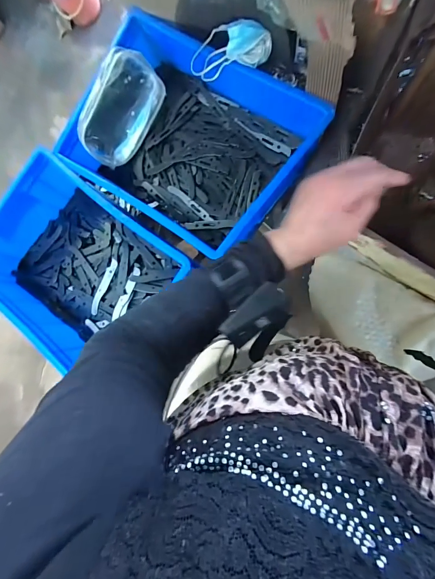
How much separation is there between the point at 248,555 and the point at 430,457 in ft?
0.374

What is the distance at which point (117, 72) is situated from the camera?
53.3 centimetres

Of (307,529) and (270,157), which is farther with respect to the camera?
(270,157)

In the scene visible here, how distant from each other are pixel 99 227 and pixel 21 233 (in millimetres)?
171

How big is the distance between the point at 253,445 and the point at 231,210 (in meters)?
0.477

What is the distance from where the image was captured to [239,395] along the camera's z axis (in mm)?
198

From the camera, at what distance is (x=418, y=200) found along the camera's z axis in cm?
47.3

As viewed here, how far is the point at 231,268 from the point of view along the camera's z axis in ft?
1.010

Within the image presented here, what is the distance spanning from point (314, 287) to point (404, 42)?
0.359 meters

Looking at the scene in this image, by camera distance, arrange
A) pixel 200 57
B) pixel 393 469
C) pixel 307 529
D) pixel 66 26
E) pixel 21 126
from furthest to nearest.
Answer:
1. pixel 21 126
2. pixel 66 26
3. pixel 200 57
4. pixel 393 469
5. pixel 307 529

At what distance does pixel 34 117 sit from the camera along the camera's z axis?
1.613m

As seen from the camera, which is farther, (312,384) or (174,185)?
(174,185)

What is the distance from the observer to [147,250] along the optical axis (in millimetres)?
619

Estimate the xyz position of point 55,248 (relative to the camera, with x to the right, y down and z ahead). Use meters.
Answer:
(-0.366, -0.093, 0.675)

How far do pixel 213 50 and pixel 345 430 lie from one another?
0.583 metres

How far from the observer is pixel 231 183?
1.911ft

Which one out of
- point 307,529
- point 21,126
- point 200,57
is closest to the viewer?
point 307,529

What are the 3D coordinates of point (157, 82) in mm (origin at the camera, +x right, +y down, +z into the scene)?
(-116, -398, 575)

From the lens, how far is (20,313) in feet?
1.860

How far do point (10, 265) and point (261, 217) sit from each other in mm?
570

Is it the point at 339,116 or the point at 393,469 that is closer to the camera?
the point at 393,469

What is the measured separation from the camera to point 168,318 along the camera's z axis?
0.281 meters

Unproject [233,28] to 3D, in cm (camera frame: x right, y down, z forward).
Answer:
(2.4, -40.2, 46.1)
